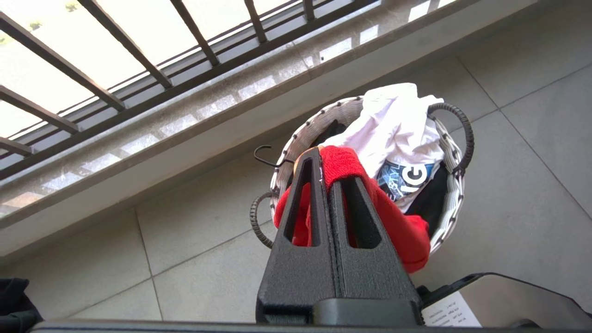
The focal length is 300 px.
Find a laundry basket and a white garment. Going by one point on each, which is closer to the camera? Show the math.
Laundry basket: pixel (342, 111), depth ≈ 65.9 cm
White garment: pixel (391, 137), depth ≈ 58.8 cm
Comparison: 58.8 < 65.9
Closer: white garment
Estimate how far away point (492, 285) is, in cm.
56.9
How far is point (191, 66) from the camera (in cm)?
74.2
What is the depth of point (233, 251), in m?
0.927
